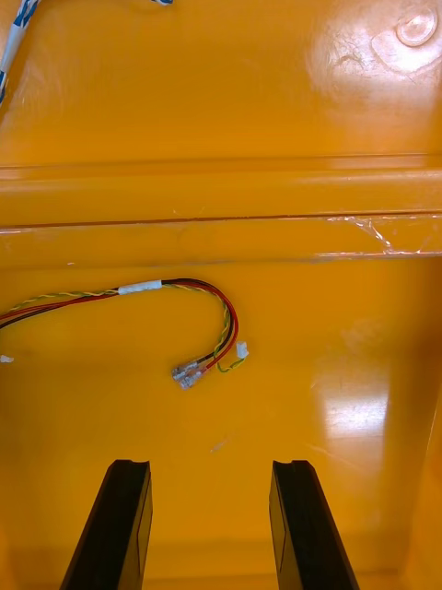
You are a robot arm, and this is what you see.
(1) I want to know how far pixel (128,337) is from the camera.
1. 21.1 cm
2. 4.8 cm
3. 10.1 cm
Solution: 1
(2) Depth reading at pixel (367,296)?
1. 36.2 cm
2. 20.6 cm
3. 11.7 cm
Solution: 2
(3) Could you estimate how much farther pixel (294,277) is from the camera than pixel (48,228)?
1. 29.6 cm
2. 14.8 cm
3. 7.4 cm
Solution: 3
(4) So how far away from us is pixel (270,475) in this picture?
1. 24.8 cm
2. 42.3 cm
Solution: 1
